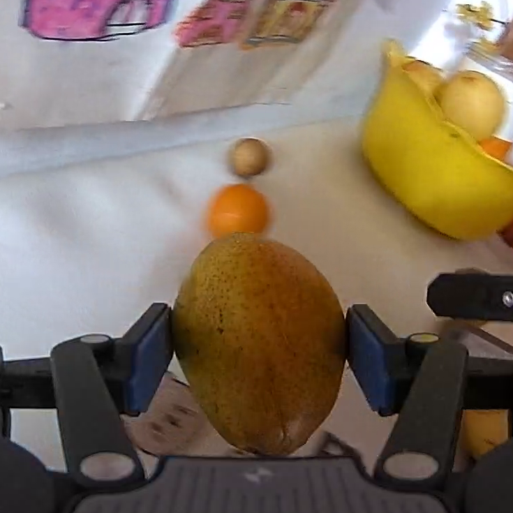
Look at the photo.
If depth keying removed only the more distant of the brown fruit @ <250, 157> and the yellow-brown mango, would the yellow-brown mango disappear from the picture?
no
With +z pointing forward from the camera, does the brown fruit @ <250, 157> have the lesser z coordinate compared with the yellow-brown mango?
no
